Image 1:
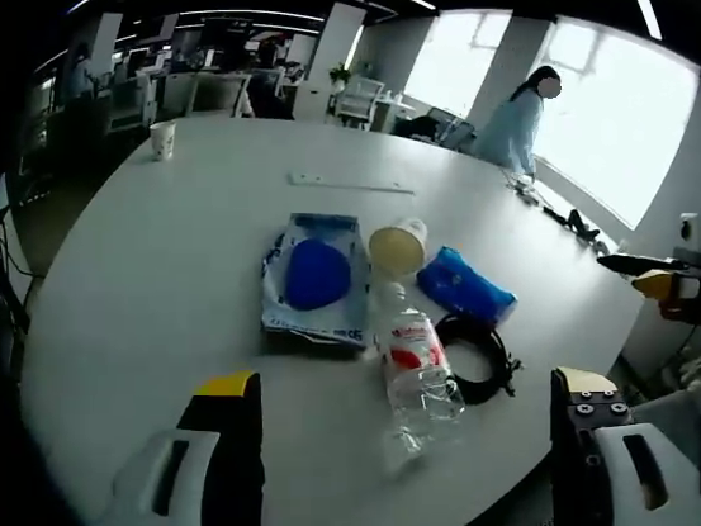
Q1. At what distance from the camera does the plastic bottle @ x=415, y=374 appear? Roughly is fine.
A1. 19 centimeters

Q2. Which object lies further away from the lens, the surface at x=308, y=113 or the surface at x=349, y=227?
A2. The surface at x=308, y=113

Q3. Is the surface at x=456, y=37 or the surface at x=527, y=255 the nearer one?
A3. The surface at x=527, y=255

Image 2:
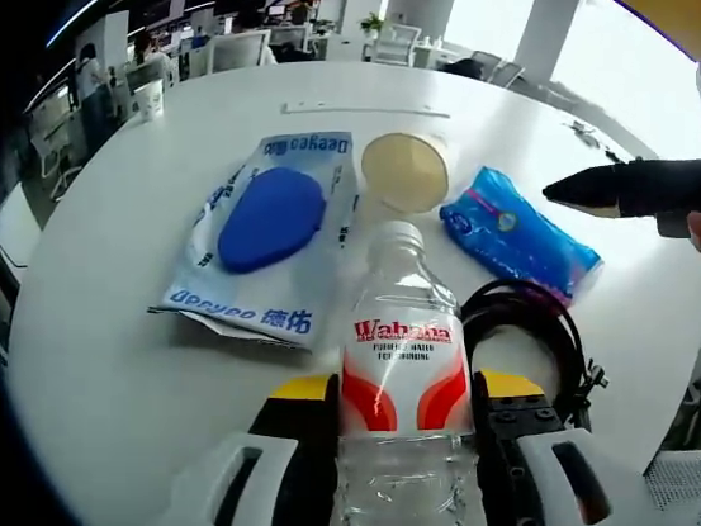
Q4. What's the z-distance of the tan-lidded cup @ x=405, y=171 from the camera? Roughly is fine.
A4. 20 centimeters

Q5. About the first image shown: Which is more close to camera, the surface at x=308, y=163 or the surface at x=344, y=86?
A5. The surface at x=308, y=163

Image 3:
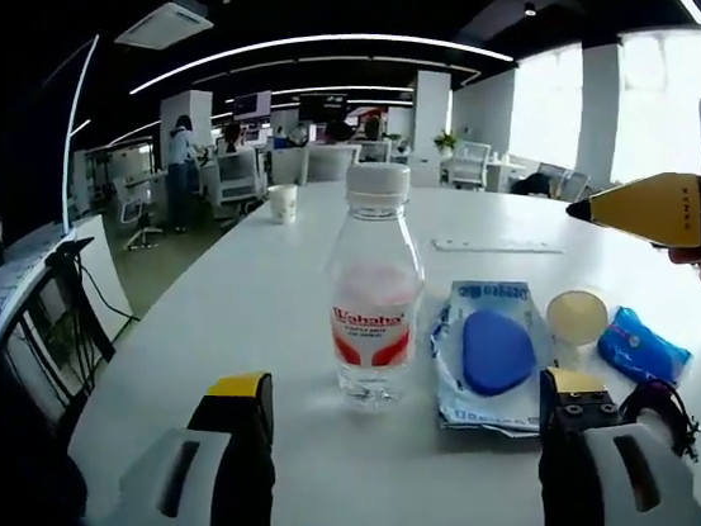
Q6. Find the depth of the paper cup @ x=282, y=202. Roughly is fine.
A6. 59 centimeters

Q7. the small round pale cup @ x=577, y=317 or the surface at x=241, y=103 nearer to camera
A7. The small round pale cup @ x=577, y=317

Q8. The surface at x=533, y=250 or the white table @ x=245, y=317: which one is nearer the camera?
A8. The white table @ x=245, y=317

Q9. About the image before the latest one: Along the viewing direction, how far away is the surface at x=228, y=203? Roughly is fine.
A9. 21 centimeters

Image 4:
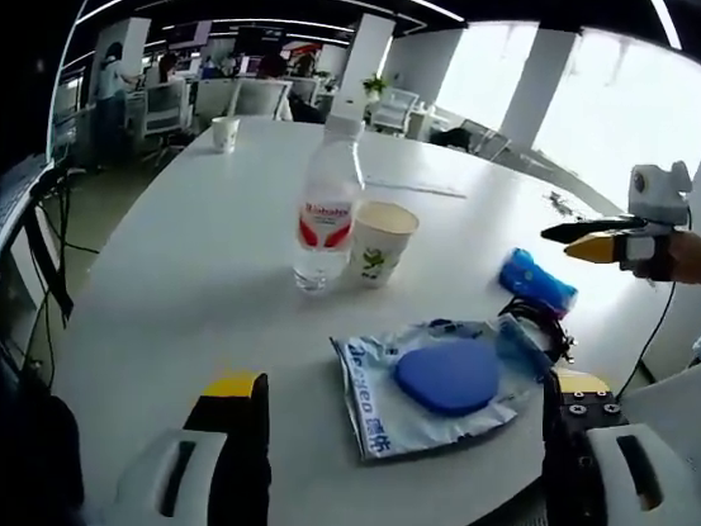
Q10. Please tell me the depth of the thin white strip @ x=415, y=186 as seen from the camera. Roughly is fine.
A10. 60 centimeters

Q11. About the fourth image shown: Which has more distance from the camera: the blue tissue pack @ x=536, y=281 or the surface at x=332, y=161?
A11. The blue tissue pack @ x=536, y=281

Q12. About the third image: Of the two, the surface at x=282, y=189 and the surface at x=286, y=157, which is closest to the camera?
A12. The surface at x=282, y=189

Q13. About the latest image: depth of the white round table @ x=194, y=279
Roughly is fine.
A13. 26 centimeters

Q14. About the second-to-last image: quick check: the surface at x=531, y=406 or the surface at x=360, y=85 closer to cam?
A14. The surface at x=531, y=406

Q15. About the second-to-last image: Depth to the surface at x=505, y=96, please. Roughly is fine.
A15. 322 centimeters

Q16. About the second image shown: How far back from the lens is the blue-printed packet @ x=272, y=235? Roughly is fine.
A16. 18 centimeters

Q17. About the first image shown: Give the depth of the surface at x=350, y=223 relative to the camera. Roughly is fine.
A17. 39 centimeters

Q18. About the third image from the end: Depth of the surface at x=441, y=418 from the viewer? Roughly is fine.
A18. 7 centimeters

